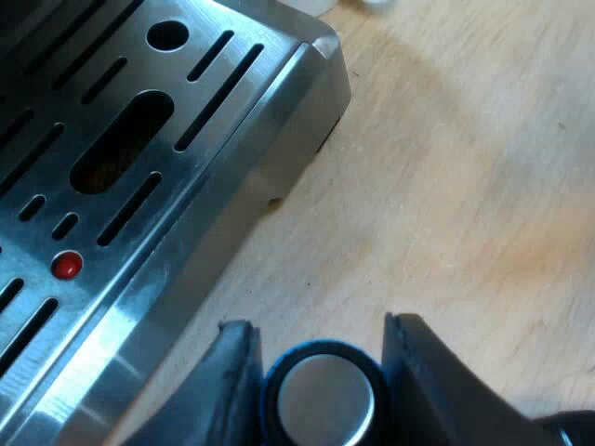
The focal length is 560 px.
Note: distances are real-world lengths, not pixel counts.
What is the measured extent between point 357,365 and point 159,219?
0.130 metres

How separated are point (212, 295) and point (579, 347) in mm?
168

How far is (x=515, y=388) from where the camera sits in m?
0.247

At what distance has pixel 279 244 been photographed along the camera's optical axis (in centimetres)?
27.4

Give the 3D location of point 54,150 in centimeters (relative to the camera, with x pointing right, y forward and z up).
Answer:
(-10.0, 22.7, 3.5)

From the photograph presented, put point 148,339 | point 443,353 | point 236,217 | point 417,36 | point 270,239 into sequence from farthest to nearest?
point 417,36
point 270,239
point 236,217
point 148,339
point 443,353

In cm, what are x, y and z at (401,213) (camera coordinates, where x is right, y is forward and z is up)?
(4.9, 28.4, 1.2)

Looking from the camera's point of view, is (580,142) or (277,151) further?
(580,142)

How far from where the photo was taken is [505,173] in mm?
297

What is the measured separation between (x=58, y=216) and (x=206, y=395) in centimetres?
15.3

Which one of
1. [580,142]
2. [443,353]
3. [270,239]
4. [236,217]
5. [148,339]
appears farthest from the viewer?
[580,142]

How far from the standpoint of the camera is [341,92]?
28.2cm

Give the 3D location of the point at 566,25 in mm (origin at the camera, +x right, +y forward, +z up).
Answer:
(160, 347, 130)

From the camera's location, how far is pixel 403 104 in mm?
316

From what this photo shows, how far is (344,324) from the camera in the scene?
0.257 m

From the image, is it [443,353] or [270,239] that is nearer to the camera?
[443,353]

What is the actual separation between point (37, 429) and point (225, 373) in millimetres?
122

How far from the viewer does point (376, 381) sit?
10.5 cm

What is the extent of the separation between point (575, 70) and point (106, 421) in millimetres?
308

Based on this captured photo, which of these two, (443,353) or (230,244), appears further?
(230,244)

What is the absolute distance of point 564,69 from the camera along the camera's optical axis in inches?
13.03

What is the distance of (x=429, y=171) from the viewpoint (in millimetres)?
296

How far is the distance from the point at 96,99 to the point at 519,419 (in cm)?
21.6
